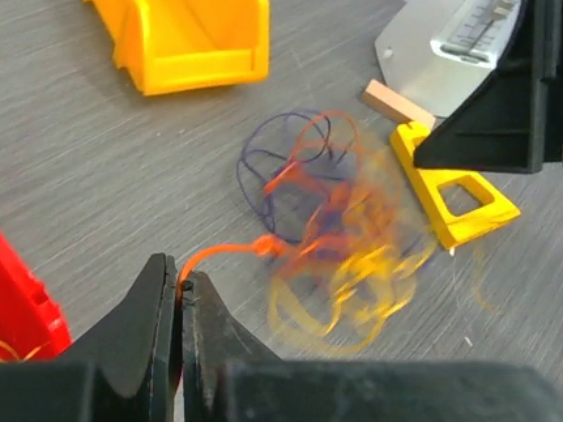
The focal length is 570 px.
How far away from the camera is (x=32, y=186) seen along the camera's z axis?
1.239 ft

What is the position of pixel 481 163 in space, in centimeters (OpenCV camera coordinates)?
(11.9, -2.9, 36.7)

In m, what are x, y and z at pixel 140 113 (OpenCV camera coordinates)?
(-0.118, -0.082, 0.458)

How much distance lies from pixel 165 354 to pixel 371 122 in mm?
511

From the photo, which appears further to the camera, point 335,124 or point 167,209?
point 335,124

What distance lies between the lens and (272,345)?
0.390 meters

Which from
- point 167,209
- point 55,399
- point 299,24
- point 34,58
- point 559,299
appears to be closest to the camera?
point 55,399

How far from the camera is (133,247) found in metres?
0.386

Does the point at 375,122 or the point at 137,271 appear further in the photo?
the point at 375,122

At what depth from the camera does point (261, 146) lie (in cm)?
49.4

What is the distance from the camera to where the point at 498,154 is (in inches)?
14.14

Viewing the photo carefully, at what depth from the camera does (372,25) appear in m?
0.681

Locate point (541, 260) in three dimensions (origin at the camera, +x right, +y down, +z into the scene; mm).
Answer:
(234, 45, 560)

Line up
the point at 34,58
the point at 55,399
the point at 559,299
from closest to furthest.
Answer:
the point at 55,399 → the point at 34,58 → the point at 559,299

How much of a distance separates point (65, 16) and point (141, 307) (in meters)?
0.460

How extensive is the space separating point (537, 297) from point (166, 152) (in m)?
0.344

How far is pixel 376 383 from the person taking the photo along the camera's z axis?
1.38 inches

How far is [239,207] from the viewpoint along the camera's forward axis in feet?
1.465

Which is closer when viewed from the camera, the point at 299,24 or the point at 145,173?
the point at 145,173

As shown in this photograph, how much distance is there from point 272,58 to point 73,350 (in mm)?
517

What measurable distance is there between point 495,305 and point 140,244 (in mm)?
301

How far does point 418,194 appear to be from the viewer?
21.17 inches
